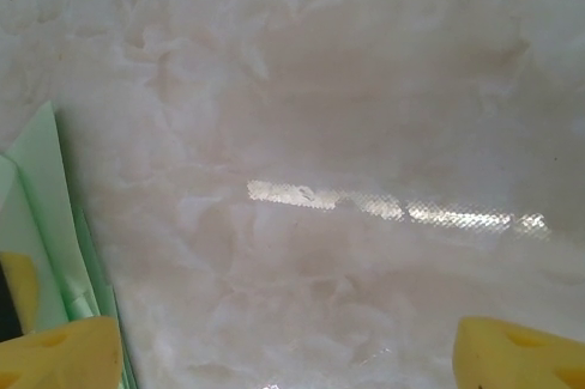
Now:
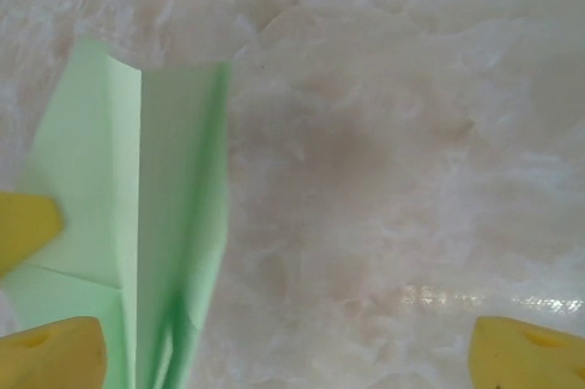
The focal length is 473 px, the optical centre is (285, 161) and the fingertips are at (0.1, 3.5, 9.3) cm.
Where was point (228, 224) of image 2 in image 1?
[159, 157]
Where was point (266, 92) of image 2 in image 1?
out of view
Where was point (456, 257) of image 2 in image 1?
[480, 240]
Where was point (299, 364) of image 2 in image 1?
[249, 350]
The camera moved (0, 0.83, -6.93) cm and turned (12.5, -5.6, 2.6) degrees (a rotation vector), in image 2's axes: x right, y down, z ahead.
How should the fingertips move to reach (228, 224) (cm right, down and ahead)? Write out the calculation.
In image 1: (159, 157)
Lens distortion: small
With the camera's turn undone = (159, 157) rotated by (-12.5, 5.6, -2.6) degrees = (208, 265)
Disparity in y = 265 - 224 = 41 px
Pixels from centre = 265 - 161 = 104 px
Depth = (focal length * move down - pixels from centre * move ahead) / disparity = (473 * 0.83 - 104 * (-6.93)) / 41 = (392.59 - (-720.72)) / 41 = 1113.31 / 41 = 27.2 cm
Right of the camera = (x - centre x) * depth / focal length = (228 - 285) * 27.2 / 473 = -3.3 cm
Down from the camera = (y - centre y) * depth / focal length = (224 - 161) * 27.2 / 473 = 3.6 cm
From the fingertips = (right, down, depth) - fingertips = (-3.3, 3.6, 27.2) - (0.1, 3.5, 9.3) = (-3.4, 0.1, 17.9) cm
Would the fingertips close on that exact spot? no
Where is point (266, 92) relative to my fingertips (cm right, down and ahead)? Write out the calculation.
In image 1: out of view, so can't triangulate
Depth ≈ 26.5 cm
Right of the camera = (x - centre x) * depth / focal length = (266 - 285) * 26.5 / 473 = -1.1 cm
Down from the camera = (y - centre y) * depth / focal length = (92 - 161) * 26.5 / 473 = -3.9 cm
From the fingertips = (right, down, depth) - fingertips = (-1.1, -3.9, 26.5) - (0.1, 3.5, 9.3) = (-1.2, -7.4, 17.2) cm
Would the fingertips close on that exact spot? no
